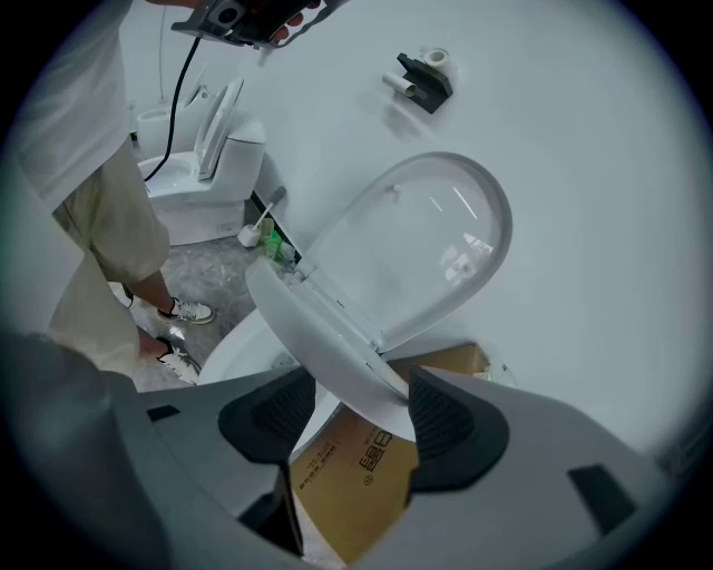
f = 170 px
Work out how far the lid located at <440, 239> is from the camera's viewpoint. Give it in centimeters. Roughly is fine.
37 centimeters
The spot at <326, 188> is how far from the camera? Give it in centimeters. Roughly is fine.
70 centimeters
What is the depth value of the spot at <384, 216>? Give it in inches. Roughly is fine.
15 inches
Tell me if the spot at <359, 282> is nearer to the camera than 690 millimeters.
yep
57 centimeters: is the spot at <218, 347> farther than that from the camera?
nope
